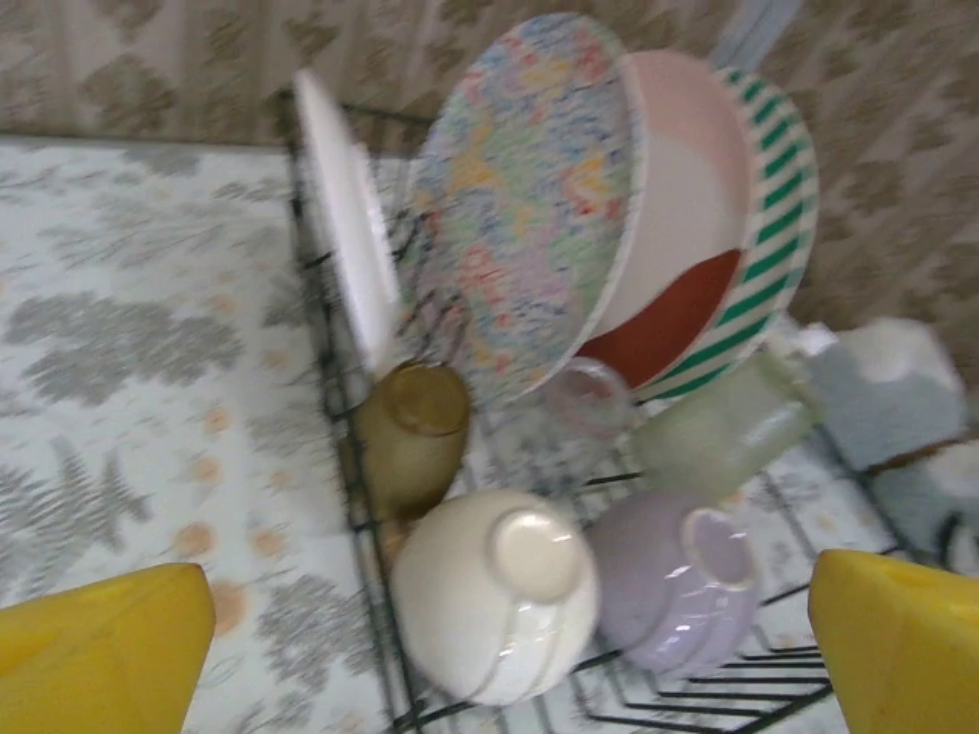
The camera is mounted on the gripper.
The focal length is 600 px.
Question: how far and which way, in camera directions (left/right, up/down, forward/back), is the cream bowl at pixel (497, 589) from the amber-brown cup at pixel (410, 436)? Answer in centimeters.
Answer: Right 4.3 cm / down 7.1 cm / back 1.6 cm.

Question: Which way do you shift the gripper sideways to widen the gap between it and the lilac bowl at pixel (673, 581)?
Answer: Left.

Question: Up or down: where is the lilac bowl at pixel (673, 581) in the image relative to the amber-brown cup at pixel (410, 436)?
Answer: Down.

